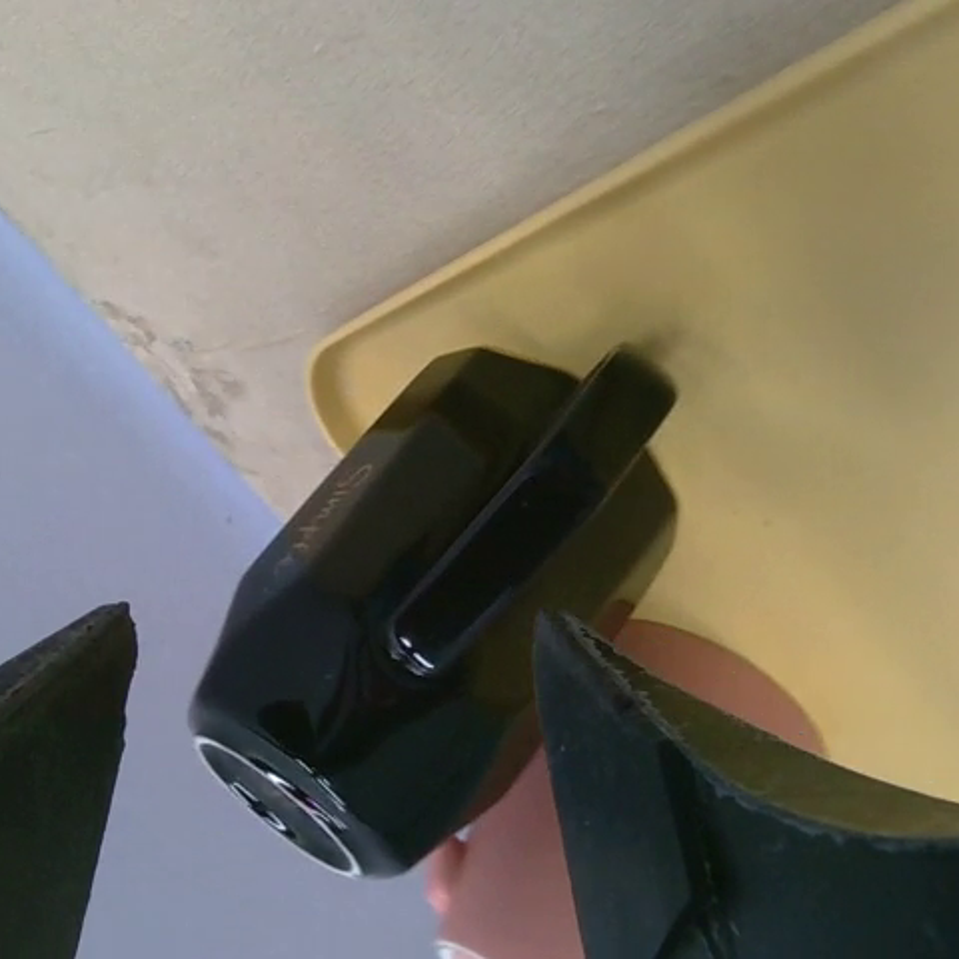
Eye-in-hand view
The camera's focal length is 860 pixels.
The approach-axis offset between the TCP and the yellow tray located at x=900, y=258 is 0.040 m.
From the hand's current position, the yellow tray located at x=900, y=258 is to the right.
